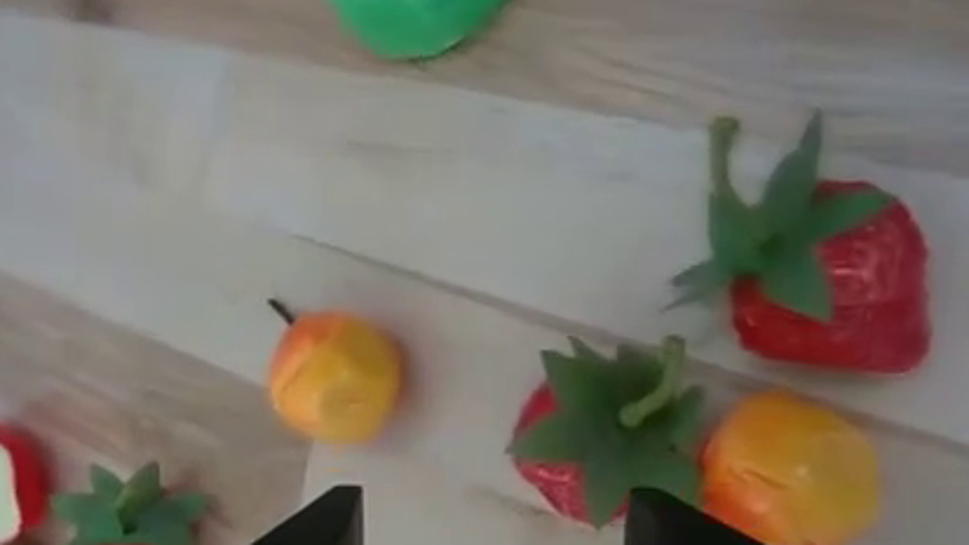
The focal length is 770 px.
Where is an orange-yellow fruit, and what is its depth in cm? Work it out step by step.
Position in the image: (789, 456)
Edges: (714, 435), (876, 516)
Apparent size = sqrt((876 - 714)**2 + (516 - 435)**2) = 181 px
True size ~ 2.9 cm
Depth = focal length * true size / apparent size = 770 * 2.9 / 181 = 12.3 cm
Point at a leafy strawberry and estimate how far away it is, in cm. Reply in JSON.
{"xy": [132, 520], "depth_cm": 21.0}
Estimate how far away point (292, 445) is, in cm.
21.2
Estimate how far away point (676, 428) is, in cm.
13.9
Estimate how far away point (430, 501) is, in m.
0.19
